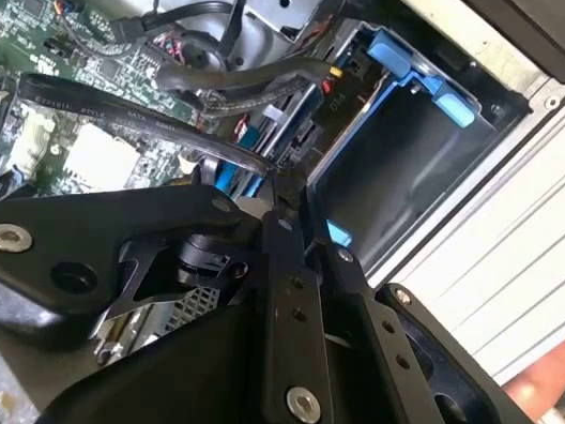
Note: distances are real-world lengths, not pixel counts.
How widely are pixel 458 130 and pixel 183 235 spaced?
0.501 ft

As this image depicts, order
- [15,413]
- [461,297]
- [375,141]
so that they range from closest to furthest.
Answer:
1. [15,413]
2. [375,141]
3. [461,297]

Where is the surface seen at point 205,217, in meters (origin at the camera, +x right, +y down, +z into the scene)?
(-0.018, 0.001, 0.101)

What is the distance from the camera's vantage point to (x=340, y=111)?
16.4cm

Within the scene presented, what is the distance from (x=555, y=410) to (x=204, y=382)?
0.645 meters

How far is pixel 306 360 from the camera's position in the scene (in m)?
0.072

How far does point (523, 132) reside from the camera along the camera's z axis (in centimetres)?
15.5

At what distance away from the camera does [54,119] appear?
30.8cm

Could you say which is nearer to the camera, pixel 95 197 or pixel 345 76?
pixel 95 197

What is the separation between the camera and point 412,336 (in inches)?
4.16

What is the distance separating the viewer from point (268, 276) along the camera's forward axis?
90mm

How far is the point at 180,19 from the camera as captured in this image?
268 millimetres

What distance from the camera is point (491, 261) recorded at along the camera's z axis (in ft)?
1.227

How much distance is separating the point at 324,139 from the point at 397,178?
65mm

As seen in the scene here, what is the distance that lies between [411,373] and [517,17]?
0.121 m

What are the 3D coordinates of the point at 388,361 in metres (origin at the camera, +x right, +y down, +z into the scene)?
(0.020, 0.028, 0.079)

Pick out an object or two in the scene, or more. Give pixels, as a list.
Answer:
- flat black disk wire [149,118]

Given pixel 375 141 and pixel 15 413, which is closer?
pixel 15 413
